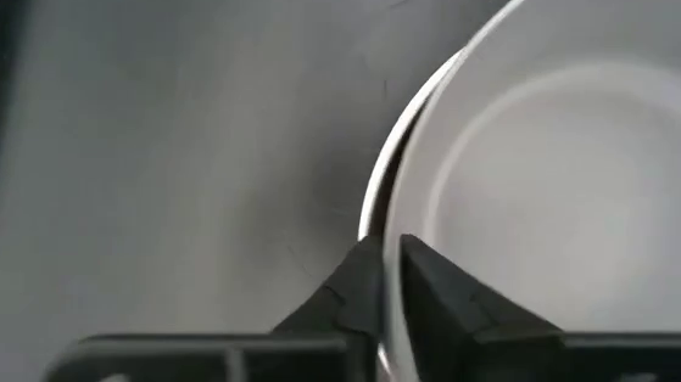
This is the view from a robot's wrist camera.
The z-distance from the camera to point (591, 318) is 164 millimetres.
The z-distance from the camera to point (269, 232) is 183 millimetres.
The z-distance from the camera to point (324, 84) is 176 millimetres.
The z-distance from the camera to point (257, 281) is 185 millimetres.
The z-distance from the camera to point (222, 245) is 184 millimetres.
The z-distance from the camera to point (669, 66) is 143 millimetres.
